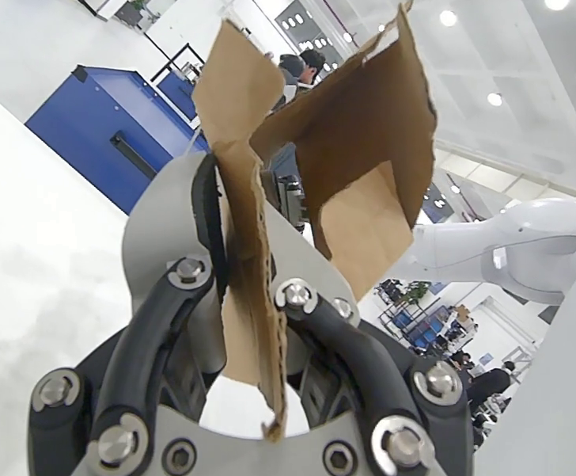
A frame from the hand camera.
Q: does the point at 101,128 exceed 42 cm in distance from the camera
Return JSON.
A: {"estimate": true}
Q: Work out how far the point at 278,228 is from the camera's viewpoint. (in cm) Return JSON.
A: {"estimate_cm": 11.1}
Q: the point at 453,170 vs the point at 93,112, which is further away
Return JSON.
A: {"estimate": "point at 453,170"}
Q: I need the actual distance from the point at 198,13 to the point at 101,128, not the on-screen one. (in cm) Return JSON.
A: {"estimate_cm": 653.2}
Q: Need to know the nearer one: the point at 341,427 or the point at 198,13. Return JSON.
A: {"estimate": "point at 341,427"}
